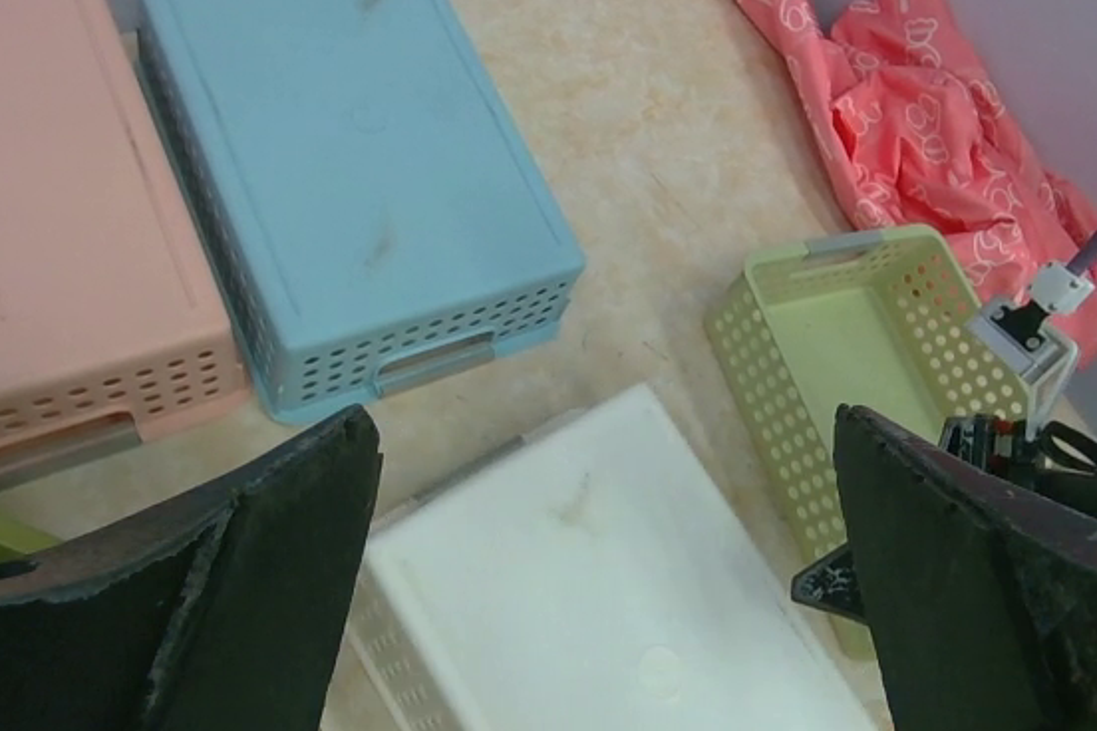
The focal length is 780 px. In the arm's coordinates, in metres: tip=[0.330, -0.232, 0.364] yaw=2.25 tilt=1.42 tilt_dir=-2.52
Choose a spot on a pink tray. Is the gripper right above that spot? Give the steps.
Pink tray: at (90, 314)
Where the gripper would land: (419, 638)
Offset right in the image ≈ -0.176 m
Offset up in the image ≈ 0.133 m
Image right, in the arm's axes = (cos(yaw), sin(yaw)) = (cos(2.25), sin(2.25)) = (-0.628, 0.778)
Image up, in the arm's axes = (-sin(yaw), cos(yaw)) = (-0.778, -0.628)
Move = offset right × image right + offset up × image up = -0.176 × (-0.628, 0.778) + 0.133 × (-0.778, -0.628) = (0.007, -0.220) m
New position = tip + move = (0.330, -0.232) + (0.007, -0.220) = (0.337, -0.452) m
Distance to move = √(0.007² + (-0.220)²) = 0.220 m
Lined up (within 0.02 m)? 0.220 ≥ 0.02, so no
